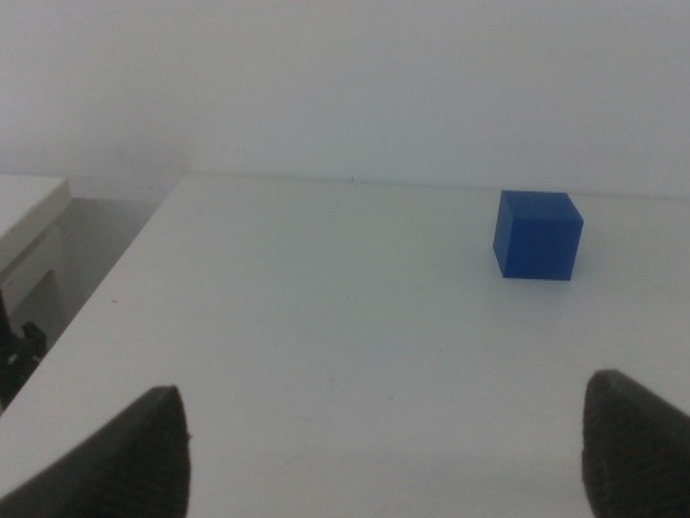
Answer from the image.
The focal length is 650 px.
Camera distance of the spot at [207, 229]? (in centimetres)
55.8
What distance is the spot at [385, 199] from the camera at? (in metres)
0.615
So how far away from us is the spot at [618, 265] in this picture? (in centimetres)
50.5
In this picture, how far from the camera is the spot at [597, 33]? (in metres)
0.552
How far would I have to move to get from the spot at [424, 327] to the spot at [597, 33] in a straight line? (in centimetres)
31.4
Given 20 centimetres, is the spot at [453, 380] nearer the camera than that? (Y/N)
N
